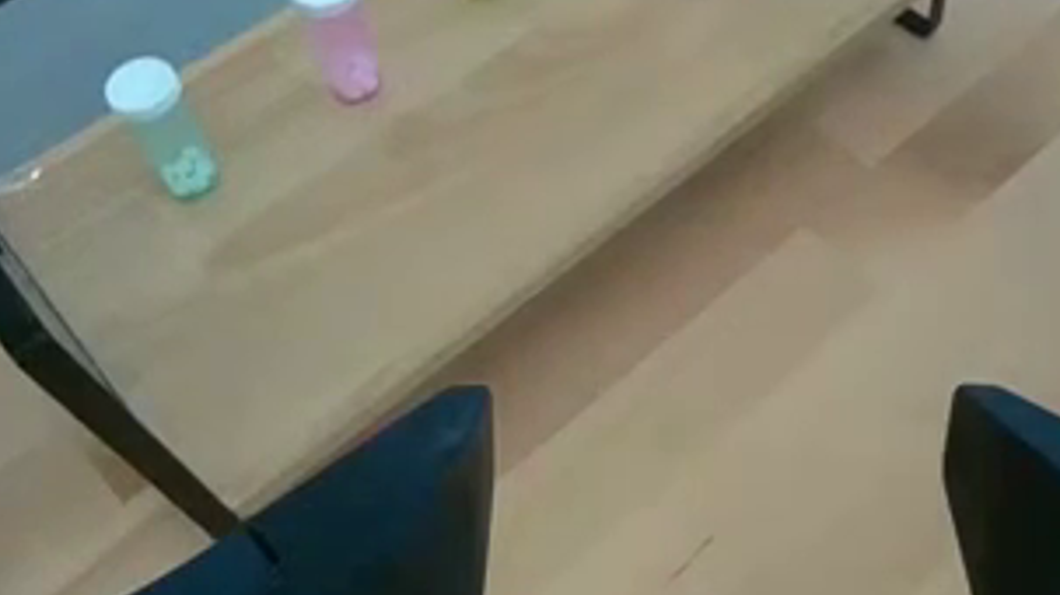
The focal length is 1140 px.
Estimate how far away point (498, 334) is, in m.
0.488
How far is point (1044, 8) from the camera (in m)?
0.583
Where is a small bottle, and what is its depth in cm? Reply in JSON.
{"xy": [138, 85], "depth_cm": 43.2}
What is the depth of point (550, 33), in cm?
52.0
